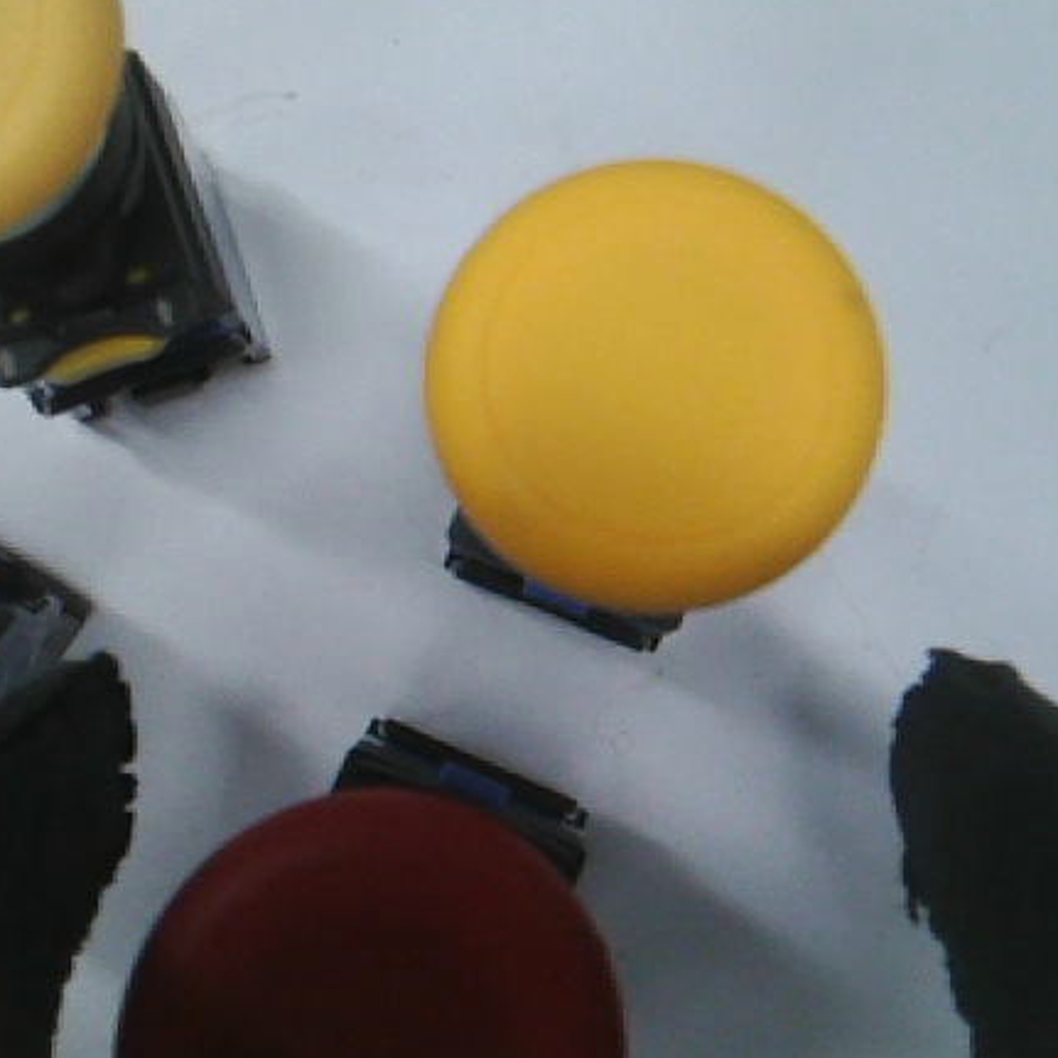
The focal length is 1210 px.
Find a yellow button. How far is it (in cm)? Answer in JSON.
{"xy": [656, 357], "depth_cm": 9.8}
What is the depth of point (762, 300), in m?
0.10
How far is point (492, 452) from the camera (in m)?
0.10
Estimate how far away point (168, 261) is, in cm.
13.6
